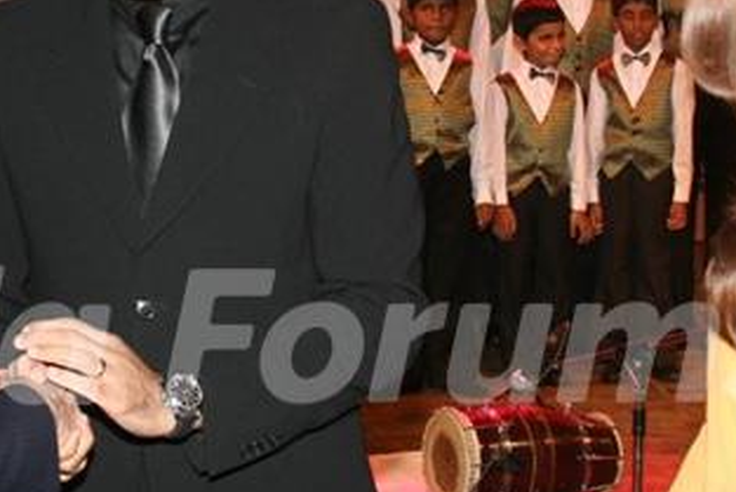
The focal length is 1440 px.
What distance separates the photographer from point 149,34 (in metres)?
2.14

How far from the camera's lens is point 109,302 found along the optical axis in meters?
2.05

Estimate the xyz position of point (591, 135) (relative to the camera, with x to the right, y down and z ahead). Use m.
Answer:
(1.21, -0.61, 7.93)

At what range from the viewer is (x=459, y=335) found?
26.3 ft

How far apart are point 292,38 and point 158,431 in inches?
23.8

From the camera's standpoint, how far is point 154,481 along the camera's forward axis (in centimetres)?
203

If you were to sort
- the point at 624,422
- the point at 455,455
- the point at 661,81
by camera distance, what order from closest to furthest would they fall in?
the point at 455,455 → the point at 624,422 → the point at 661,81

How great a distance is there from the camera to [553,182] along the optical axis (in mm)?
7908

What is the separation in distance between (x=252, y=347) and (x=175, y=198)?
0.24m

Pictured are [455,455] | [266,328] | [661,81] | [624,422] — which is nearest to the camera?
[266,328]

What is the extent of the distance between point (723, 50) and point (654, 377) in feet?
20.7

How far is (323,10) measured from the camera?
2132 mm

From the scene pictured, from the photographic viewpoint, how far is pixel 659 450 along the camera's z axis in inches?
248

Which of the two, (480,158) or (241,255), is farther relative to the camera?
(480,158)

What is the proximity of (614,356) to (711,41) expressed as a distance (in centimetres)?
588

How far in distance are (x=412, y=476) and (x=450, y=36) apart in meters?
2.99

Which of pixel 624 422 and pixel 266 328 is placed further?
pixel 624 422

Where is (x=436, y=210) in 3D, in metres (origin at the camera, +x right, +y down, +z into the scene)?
(0.36, -0.19, 7.69)

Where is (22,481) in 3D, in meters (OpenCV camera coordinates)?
(-0.44, 0.30, 1.81)

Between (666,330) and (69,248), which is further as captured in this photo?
(666,330)

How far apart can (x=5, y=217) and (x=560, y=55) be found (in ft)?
19.8

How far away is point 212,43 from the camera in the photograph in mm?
2087

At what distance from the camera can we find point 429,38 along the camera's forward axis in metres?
7.64
